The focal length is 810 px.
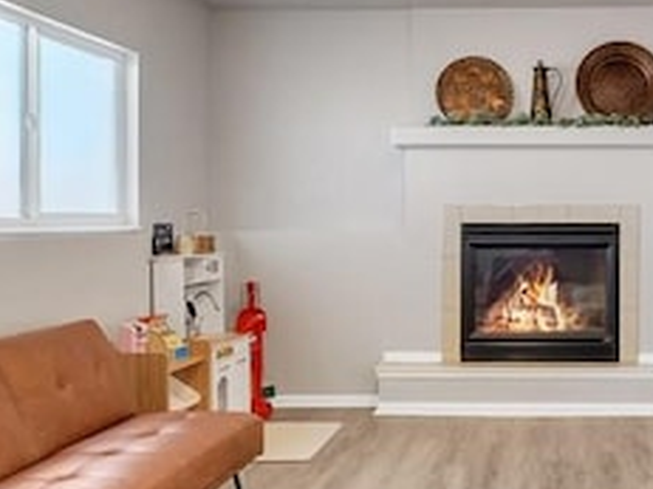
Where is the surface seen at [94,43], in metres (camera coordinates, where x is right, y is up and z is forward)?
(-1.10, 1.02, 4.54)

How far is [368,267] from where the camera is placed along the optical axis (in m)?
5.43

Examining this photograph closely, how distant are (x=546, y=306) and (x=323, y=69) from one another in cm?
220

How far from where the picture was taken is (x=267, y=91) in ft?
18.9

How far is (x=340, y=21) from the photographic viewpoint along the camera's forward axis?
18.4 ft

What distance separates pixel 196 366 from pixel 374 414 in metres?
1.20

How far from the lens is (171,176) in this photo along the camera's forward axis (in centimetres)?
527

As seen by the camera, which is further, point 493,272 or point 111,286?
point 493,272

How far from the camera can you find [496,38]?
528cm

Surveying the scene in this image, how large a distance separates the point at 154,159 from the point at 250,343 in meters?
1.19

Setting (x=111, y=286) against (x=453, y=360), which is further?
(x=453, y=360)

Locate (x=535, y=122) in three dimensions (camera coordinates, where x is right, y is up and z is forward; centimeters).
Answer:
(135, 79, 507)

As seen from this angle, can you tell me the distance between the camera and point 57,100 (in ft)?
14.2

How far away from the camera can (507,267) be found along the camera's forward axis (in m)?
5.22

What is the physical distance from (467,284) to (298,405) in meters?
1.37

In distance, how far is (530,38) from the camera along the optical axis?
5222 millimetres

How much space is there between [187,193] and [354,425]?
1.80 m

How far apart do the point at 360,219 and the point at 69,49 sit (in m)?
2.05

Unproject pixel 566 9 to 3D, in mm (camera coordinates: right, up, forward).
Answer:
(1580, 1555, 5131)

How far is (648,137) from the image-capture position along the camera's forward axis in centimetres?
485
